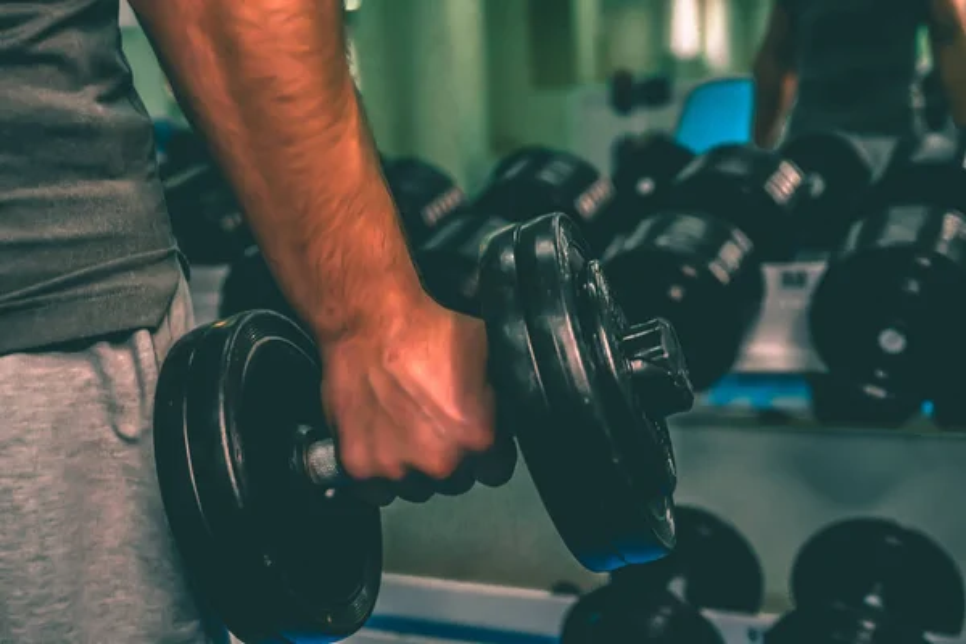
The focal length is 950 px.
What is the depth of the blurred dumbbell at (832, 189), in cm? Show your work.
Edges: (826, 131), (826, 246)
Actual size ≈ 19.0 cm
Size in the image = 246 − 131 = 115 px
Depth = focal length × actual size / size in the image = 950 × 19.0 / 115 = 157.0 cm
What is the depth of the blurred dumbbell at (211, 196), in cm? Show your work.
Edges: (171, 129), (228, 263)
Actual size ≈ 23.3 cm
Size in the image = √((228 − 171)² + (263 − 129)²) = 146 px
Depth = focal length × actual size / size in the image = 950 × 23.3 / 146 = 151.6 cm
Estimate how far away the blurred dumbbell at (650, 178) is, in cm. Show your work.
Edges: (676, 140), (601, 230)
Actual size ≈ 22.1 cm
Size in the image = √((676 − 601)² + (230 − 140)²) = 117 px
Depth = focal length × actual size / size in the image = 950 × 22.1 / 117 = 179.4 cm
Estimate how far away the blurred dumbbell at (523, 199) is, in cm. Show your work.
Edges: (427, 290), (585, 160)
Actual size ≈ 34.2 cm
Size in the image = √((585 − 427)² + (290 − 160)²) = 205 px
Depth = focal length × actual size / size in the image = 950 × 34.2 / 205 = 158.5 cm
